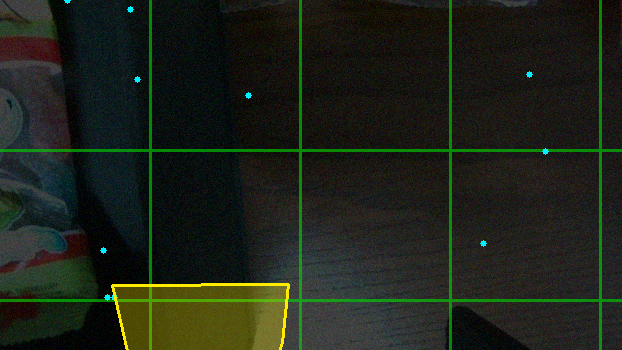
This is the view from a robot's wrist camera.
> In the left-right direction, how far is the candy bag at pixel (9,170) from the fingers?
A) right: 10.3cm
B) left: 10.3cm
B
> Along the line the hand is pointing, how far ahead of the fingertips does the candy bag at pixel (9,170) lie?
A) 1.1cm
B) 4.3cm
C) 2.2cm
B
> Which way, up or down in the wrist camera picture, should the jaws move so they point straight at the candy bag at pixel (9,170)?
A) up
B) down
A
